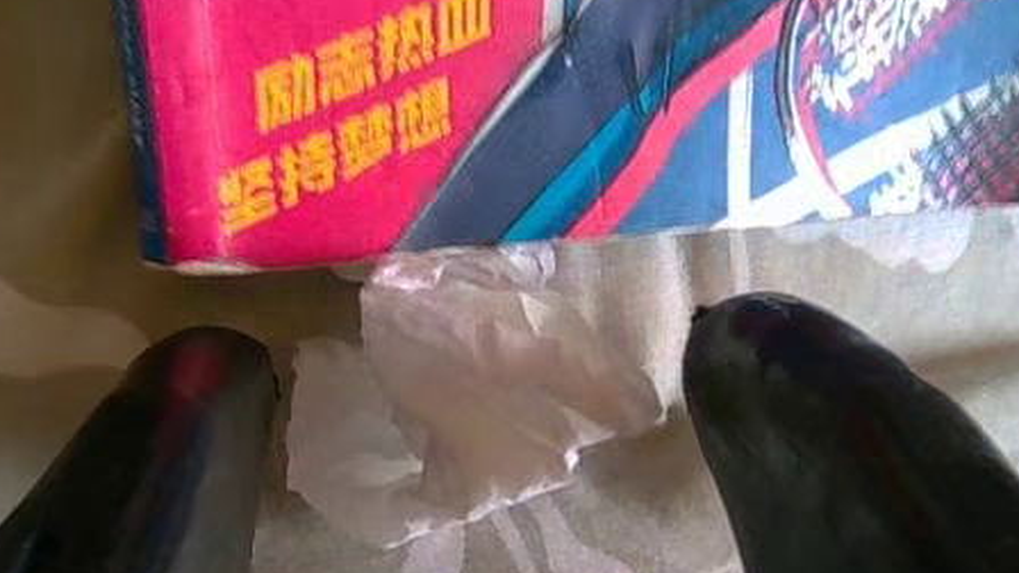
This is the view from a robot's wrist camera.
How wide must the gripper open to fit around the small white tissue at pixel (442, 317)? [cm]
4.0
